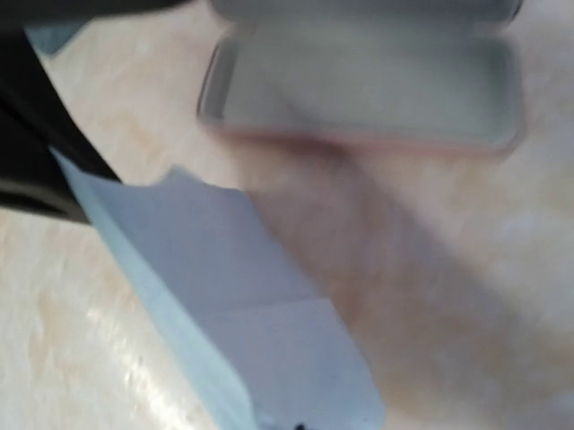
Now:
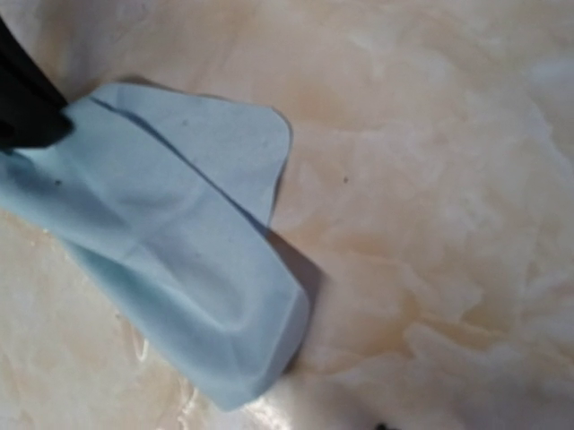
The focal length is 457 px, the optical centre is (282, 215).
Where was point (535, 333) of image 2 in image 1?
out of view
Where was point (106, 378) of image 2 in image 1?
out of view
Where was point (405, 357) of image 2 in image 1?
out of view
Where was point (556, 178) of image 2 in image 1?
out of view
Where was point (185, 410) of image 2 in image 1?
out of view
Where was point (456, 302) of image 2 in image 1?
out of view
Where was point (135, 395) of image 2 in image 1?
out of view
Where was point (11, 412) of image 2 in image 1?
out of view
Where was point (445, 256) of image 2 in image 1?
out of view
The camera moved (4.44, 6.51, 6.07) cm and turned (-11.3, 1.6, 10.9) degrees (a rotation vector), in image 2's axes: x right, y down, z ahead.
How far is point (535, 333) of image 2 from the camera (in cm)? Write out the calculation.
Match in image 1: out of view, so can't triangulate
Depth ~ 11.5 cm
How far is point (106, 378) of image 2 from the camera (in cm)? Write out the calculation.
Match in image 1: out of view, so can't triangulate
Depth ~ 14.6 cm
